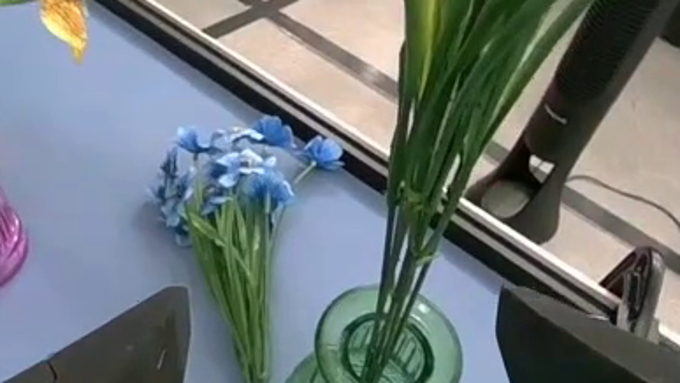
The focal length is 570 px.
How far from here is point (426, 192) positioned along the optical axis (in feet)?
0.493

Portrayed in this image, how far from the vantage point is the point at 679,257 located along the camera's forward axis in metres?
1.599

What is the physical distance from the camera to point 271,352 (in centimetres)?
31.7

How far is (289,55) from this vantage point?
1.881m

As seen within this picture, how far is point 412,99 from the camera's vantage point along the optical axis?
5.39 inches

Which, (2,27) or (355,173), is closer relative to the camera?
(355,173)

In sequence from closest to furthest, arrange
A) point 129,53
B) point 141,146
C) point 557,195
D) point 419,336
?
point 419,336 < point 141,146 < point 129,53 < point 557,195

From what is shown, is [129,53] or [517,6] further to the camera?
[129,53]

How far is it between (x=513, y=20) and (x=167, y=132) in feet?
1.137

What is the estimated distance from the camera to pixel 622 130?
1.932 metres

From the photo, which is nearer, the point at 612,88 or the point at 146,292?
the point at 146,292

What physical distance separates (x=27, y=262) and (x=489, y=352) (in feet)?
0.934

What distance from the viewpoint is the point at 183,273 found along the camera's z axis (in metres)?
0.346

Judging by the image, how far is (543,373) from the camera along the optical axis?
3.58 inches

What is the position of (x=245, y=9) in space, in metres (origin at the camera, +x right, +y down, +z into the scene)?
(-0.339, -0.641, 2.027)

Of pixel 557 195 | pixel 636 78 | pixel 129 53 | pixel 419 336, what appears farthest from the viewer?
pixel 636 78

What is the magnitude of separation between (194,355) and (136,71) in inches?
10.32

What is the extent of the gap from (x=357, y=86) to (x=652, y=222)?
94.8 cm

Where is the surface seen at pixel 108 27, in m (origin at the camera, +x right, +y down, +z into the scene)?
(-0.207, -0.146, 0.502)

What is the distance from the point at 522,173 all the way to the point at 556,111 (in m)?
0.222

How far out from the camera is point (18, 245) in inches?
12.64

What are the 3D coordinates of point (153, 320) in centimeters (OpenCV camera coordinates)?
(-2.9, 2.0, 8.6)

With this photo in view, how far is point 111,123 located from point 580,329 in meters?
0.403
